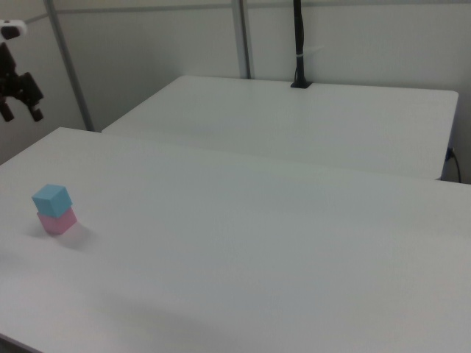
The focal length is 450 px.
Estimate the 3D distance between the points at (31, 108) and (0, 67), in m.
0.10
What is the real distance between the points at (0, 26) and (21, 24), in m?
0.04
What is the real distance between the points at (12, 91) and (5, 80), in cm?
2.6
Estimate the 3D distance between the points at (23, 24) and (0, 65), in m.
0.09
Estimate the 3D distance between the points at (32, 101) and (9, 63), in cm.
8.5
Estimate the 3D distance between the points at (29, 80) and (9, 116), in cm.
13.8
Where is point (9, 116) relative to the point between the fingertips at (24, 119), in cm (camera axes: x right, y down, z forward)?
-4.1, -0.8, 1.4
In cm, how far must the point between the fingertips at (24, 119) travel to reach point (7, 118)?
4.4
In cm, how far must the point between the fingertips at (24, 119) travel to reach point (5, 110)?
4.9
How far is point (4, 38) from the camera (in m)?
0.87
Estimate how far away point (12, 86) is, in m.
0.92
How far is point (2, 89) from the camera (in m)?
0.92
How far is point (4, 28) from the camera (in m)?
0.87
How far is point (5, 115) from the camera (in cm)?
99.3
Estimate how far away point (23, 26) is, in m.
0.88
